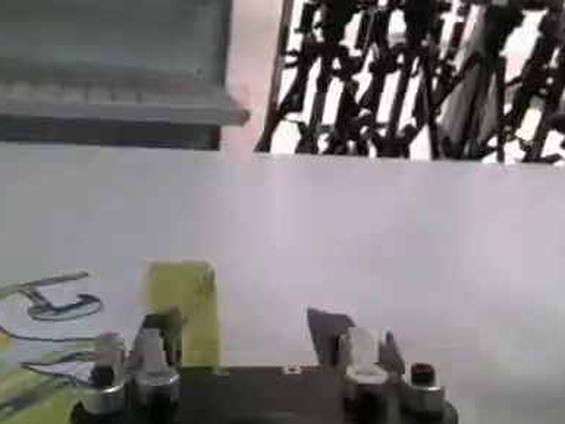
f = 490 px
* **the spot at (x=110, y=44) distance to camera (cm):** 127
* **the spot at (x=460, y=270) distance to camera (cm):** 44
* **camera-to-spot at (x=558, y=338) distance (cm):** 37
* **farther from camera (the spot at (x=372, y=60) vs the spot at (x=173, y=263)):** spot at (x=372, y=60)
* **estimated depth of the spot at (x=125, y=320) (cm):** 29
* **the spot at (x=125, y=320)–the spot at (x=372, y=60) distance (cm):** 118
